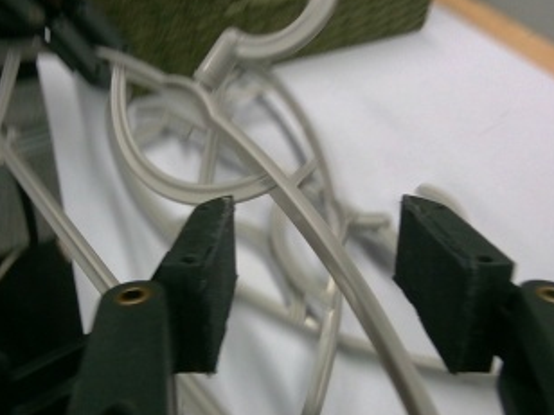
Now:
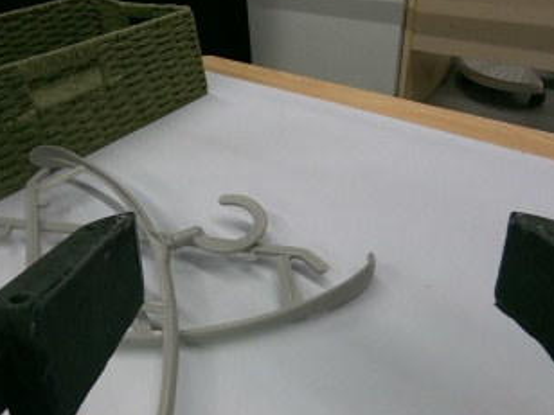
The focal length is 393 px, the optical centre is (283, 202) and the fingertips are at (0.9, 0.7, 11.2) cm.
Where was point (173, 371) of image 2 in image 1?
[327, 373]
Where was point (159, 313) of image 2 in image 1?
[322, 302]
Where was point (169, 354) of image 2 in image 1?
[324, 357]
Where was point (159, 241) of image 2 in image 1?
[338, 214]
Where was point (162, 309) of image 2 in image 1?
[327, 300]
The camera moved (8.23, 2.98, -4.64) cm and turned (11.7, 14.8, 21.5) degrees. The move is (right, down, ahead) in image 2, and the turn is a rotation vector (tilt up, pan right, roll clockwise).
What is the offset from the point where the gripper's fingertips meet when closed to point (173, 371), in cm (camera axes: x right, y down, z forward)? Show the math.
Same point in image 1: (327, 373)
Lens distortion: small
Without the rotation = (327, 373) rotated by (-11.7, -14.8, -21.5) degrees = (308, 461)
Disparity in x = 308 − 173 = 135 px
Pixels from centre = 308 − 283 = 25 px
Depth = (focal length × move right − pixels from centre × move ahead) ÷ disparity = (393 × 8.23 − 25 × (-4.64)) ÷ 135 = (3234.39 − (-116)) ÷ 135 = 3350.39 ÷ 135 = 24.8 cm
Right of the camera = (x − centre x) × depth ÷ focal length = (173 − 283) × 24.8 ÷ 393 = -6.9 cm
Down from the camera = (y − centre y) × depth ÷ focal length = (371 − 202) × 24.8 ÷ 393 = 10.7 cm
Offset = (right, down, depth) − fingertips = (-6.9, 10.7, 24.8) − (0.9, 0.7, 11.2) = (-7.8, 10.0, 13.6) cm
Between the fingers? no
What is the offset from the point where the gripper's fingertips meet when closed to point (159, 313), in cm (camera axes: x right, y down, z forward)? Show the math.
Same point in image 1: (322, 302)
Lens distortion: small
Without the rotation = (322, 302) rotated by (-11.7, -14.8, -21.5) degrees = (273, 387)
Disparity in x = 273 − 159 = 114 px
Pixels from centre = 273 − 283 = -10 px
Depth = (focal length × move right − pixels from centre × move ahead) ÷ disparity = (393 × 8.23 − (-10) × (-4.64)) ÷ 114 = (3234.39 − 46.4) ÷ 114 = 3187.99 ÷ 114 = 28.0 cm
Right of the camera = (x − centre x) × depth ÷ focal length = (159 − 283) × 28.0 ÷ 393 = -8.8 cm
Down from the camera = (y − centre y) × depth ÷ focal length = (313 − 202) × 28.0 ÷ 393 = 7.9 cm
Offset = (right, down, depth) − fingertips = (-8.8, 7.9, 28.0) − (0.9, 0.7, 11.2) = (-9.7, 7.2, 16.8) cm
Between the fingers? no
